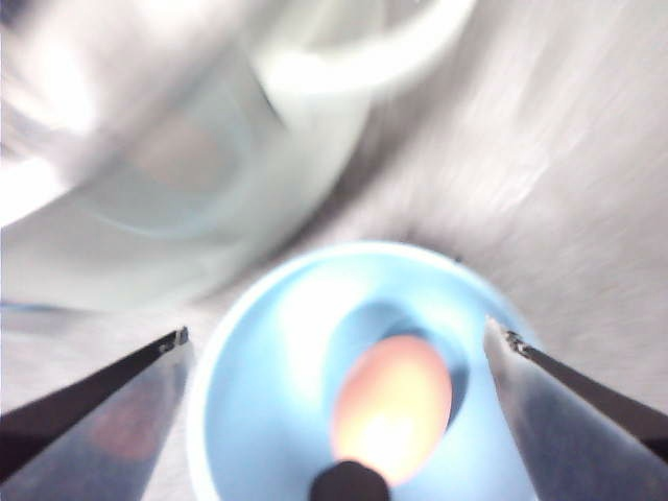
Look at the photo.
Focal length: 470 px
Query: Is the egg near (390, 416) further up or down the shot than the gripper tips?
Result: Down
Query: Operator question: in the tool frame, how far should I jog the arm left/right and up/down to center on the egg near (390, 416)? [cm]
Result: Right 1.7 cm, down 4.3 cm
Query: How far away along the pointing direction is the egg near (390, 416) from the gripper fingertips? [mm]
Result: Approx. 18 mm
